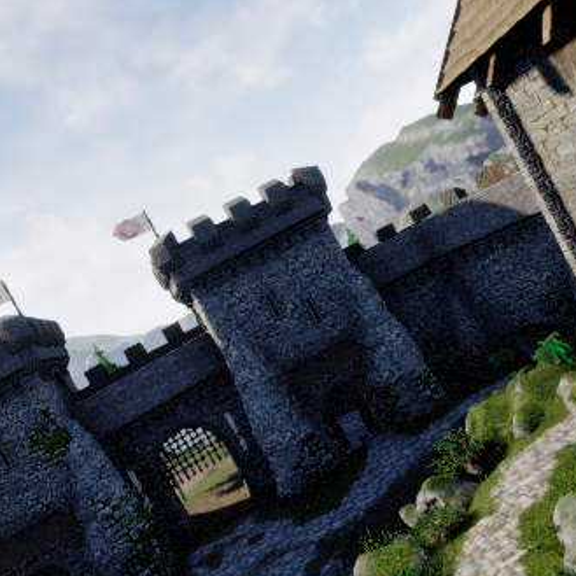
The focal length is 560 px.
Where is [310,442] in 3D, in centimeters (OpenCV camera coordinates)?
(140, 944, 3382)

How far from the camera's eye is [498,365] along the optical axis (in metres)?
36.3

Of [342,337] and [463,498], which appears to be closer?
[463,498]

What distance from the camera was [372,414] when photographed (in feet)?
119

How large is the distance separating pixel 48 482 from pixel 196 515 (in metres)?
12.2

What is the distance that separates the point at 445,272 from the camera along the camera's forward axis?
38731 mm

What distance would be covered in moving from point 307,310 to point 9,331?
1718cm

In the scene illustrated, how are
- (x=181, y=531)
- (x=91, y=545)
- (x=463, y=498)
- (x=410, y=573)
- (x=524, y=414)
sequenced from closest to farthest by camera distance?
(x=410, y=573)
(x=463, y=498)
(x=524, y=414)
(x=91, y=545)
(x=181, y=531)

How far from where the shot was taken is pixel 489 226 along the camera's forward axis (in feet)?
115

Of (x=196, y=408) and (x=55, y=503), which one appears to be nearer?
(x=55, y=503)

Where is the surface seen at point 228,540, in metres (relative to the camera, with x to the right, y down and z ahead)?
(-3.43, 14.63, 32.04)

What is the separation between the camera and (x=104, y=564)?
31012 millimetres

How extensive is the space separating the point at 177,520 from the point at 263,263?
17352 millimetres

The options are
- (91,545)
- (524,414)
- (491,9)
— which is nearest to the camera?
(491,9)

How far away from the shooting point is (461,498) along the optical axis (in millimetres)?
18821

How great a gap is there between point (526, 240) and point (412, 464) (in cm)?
1563

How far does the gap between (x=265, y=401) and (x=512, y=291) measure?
17.4 meters

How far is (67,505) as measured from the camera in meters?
31.5

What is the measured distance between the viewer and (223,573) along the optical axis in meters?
28.1

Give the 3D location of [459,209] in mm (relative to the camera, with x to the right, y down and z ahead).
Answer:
(11004, -4969, 35924)

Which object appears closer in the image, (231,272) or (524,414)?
(524,414)

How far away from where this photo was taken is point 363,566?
1702 cm

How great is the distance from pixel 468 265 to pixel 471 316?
3.47m
